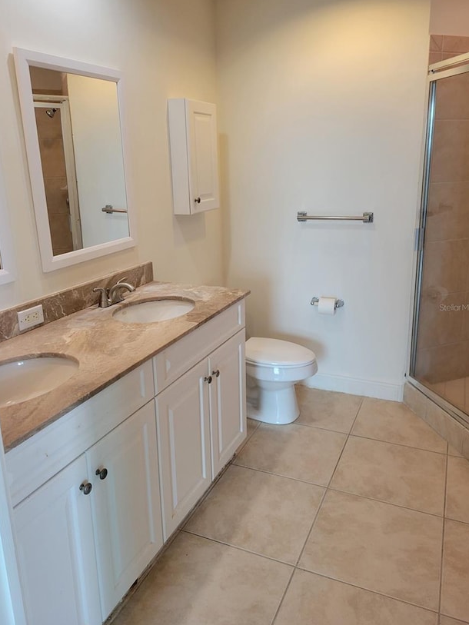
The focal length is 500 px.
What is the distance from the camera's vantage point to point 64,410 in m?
1.28

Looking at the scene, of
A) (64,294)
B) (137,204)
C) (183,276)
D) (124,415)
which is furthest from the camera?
(183,276)

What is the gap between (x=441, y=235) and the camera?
2.91 metres

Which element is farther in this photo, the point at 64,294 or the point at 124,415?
the point at 64,294

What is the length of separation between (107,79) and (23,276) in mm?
964

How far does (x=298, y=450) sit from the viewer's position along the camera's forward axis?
105 inches

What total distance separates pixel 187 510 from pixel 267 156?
6.98 feet

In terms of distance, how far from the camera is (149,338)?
1.76 meters

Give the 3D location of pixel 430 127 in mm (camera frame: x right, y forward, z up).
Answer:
(1075, 2725, 1015)

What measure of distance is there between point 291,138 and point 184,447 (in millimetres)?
1994

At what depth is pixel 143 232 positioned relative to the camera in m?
2.52

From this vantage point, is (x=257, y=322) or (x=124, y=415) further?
(x=257, y=322)

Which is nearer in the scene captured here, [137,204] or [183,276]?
[137,204]

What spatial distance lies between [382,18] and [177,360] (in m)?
2.17

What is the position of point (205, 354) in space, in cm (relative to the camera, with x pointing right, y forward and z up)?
(-12, 205, -17)

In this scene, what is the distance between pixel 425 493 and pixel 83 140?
217 centimetres

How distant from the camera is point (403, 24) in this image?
262 centimetres

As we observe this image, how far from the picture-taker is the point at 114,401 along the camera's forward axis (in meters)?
1.51

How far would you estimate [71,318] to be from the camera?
2003 millimetres

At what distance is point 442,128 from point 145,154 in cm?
162

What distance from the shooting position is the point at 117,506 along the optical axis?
5.12 feet

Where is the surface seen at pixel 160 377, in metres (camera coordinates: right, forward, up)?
(-0.26, 1.74, -0.23)

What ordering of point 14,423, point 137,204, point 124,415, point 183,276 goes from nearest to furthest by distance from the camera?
point 14,423 < point 124,415 < point 137,204 < point 183,276
